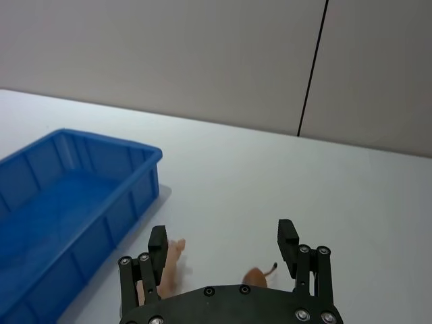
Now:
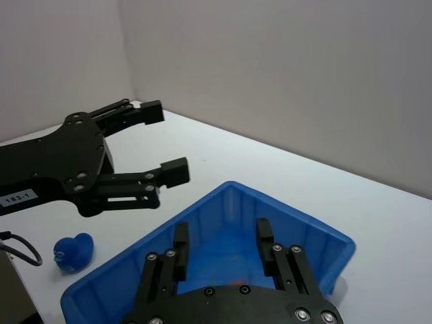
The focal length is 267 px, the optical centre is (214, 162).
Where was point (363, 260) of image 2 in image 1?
[186, 172]
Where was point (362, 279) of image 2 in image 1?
[184, 184]
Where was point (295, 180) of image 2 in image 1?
[137, 130]
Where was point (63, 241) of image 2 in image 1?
out of view
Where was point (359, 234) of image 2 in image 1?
[185, 156]
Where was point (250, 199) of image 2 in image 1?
[81, 140]
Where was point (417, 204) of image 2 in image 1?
[229, 129]
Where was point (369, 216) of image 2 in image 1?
[194, 143]
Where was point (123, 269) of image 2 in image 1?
out of view
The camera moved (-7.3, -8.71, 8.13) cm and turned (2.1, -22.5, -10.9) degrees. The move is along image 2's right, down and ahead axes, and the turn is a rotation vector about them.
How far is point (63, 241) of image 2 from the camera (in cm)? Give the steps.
In image 1: out of view, so can't triangulate
Depth by eye: about 32.8 cm
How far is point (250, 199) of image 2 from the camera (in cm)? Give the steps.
In image 1: (81, 140)
Lens distortion: small
With the camera's turn undone = (81, 140) rotated by (-2.1, 22.5, 10.9) degrees = (200, 139)
Parallax in y = 139 - 199 = -60 px
Pixels from centre = 139 - 162 = -23 px
Depth = (focal length * move down - pixels from centre * move ahead) / parallax = (267 * (-8.71) - (-23) * 8.13) / (-60) = (-2325.57 - (-186.99)) / (-60) = -2138.58 / (-60) = 35.6 cm
